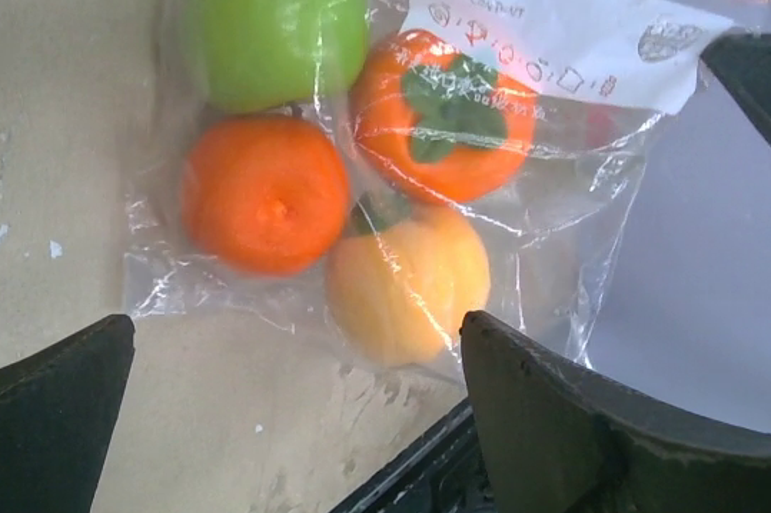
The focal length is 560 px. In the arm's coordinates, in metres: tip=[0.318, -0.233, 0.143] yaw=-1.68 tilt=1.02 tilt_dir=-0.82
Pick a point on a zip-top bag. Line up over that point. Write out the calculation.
Zip-top bag: pixel (548, 26)
Going straight down, the gripper lands at: (80, 261)
Gap right in the picture ~ 0.143 m
Gap up in the picture ~ 0.101 m
Picture right, in the arm's axes = (cos(yaw), sin(yaw)) = (cos(-1.68), sin(-1.68)) = (-0.109, -0.994)
Picture up, in the arm's axes = (-sin(yaw), cos(yaw)) = (0.994, -0.109)
Move = gap right * picture right + gap up * picture up = 0.143 * (-0.109, -0.994) + 0.101 * (0.994, -0.109) = (0.085, -0.153) m
Target = tip + move = (0.318, -0.233) + (0.085, -0.153) = (0.403, -0.386) m
Length of the move = sqrt(0.085**2 + (-0.153)**2) = 0.175 m
Already lined up (within 0.02 m)? 0.175 >= 0.02, so no
